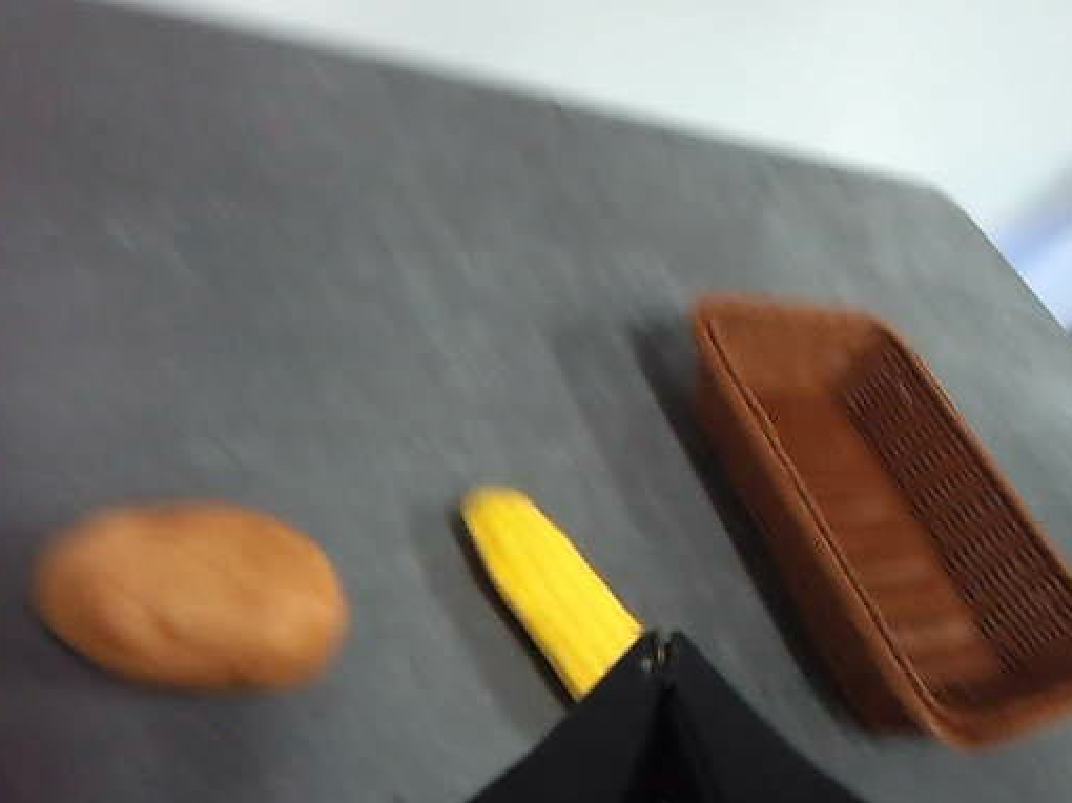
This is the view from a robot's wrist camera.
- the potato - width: 0.064 metres
